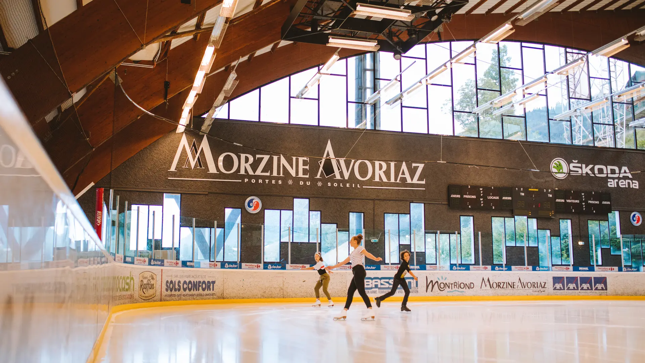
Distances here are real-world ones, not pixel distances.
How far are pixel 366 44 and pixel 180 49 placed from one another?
526 centimetres

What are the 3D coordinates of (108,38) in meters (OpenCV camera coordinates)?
(-3.67, -2.44, 8.85)

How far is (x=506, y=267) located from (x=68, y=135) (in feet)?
57.2

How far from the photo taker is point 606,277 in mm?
20281

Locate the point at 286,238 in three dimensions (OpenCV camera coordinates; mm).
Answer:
(-1262, 1960, 17891)

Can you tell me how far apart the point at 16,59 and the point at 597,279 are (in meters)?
21.7

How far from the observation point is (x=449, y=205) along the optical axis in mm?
21500

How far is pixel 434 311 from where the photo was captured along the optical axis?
1305cm

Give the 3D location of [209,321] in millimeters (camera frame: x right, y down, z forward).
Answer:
(-2198, 2720, 10047)

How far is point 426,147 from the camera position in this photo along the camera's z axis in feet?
72.6

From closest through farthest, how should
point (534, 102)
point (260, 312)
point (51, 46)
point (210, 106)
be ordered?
point (51, 46)
point (260, 312)
point (210, 106)
point (534, 102)

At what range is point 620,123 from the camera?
2506 centimetres

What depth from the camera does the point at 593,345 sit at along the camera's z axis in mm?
6875

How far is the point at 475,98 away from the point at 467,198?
4.92m

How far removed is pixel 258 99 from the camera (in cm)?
2069

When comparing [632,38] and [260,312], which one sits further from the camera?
[632,38]

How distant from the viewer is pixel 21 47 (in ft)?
11.2

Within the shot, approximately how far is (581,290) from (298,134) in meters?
12.6

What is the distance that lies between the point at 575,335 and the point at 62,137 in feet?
25.1

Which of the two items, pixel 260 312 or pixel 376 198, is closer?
pixel 260 312

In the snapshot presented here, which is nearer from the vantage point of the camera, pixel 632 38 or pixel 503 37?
pixel 503 37

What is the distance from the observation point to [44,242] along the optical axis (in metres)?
2.02

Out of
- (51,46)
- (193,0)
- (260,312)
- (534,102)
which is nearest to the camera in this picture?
(51,46)
